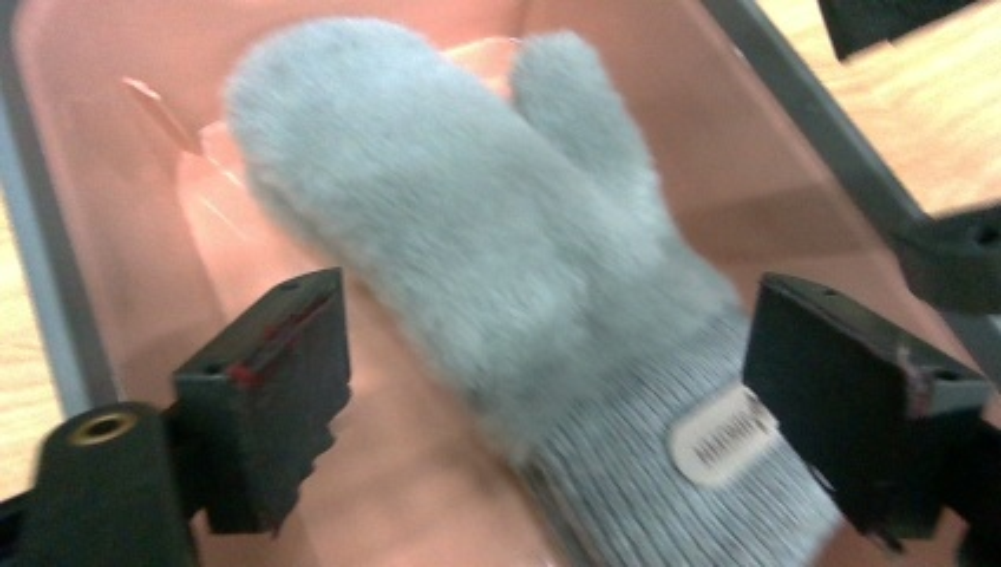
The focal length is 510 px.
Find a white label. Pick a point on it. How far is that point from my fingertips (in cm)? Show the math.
Where the fingertips would meet: at (544, 317), depth ≈ 11.4 cm
White label: at (723, 433), depth ≈ 13.5 cm
Ahead = object depth - fingertip depth = 13.5 - 11.4 = 2.1 cm
Right of the fingertips ≈ 4.9 cm
Down from the fingertips ≈ 3.2 cm
Total distance = √(ahead² + right² + down²) = √(2.1² + 4.9² + 3.2²) = 6.2 cm
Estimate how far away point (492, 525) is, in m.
0.169
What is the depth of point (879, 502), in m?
0.068
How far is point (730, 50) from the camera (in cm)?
16.2
